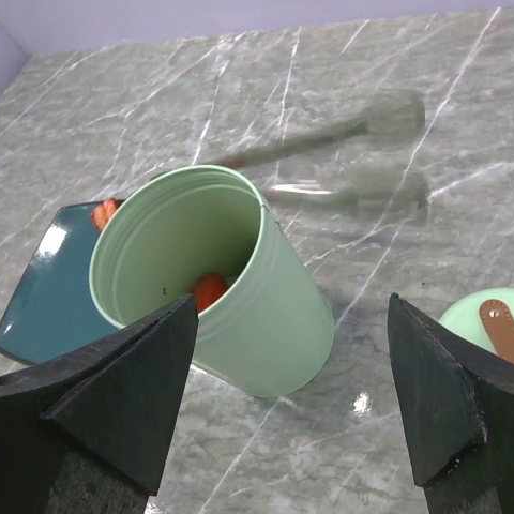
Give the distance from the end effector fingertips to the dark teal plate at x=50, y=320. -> 36.7cm
